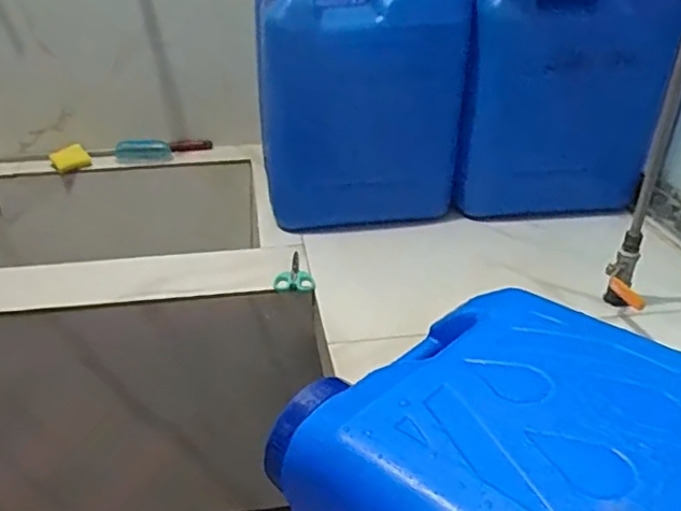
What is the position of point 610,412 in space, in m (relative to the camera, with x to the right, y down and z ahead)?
(0.207, 0.122, 0.490)

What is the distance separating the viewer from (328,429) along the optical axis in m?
0.50

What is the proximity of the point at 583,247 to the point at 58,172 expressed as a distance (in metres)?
1.10

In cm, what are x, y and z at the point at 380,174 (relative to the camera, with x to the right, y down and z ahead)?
(7.0, -14.5, 113.0)

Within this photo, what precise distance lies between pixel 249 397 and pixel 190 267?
28.3 centimetres

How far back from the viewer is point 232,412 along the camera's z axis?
111.7cm

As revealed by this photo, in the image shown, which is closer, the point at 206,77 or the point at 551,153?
the point at 551,153

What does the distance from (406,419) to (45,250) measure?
1043mm

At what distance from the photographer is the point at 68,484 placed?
42.20 inches

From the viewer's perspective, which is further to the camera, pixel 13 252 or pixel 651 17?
pixel 13 252

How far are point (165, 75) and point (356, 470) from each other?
122.2cm

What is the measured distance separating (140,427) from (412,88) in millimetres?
756

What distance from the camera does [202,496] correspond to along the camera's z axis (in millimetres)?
1193

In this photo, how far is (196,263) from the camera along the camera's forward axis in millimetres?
998

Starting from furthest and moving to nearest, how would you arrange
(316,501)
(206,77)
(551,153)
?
(206,77), (551,153), (316,501)

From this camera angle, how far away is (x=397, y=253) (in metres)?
1.12

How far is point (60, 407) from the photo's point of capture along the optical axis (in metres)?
0.99

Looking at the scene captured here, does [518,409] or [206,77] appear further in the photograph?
[206,77]

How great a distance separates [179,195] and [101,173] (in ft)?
0.58

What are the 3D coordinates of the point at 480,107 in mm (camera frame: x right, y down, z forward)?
(227, -243, 1045)

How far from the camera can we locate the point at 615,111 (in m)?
1.03

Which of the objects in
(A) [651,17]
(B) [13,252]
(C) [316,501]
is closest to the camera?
(C) [316,501]

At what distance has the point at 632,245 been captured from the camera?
887 millimetres
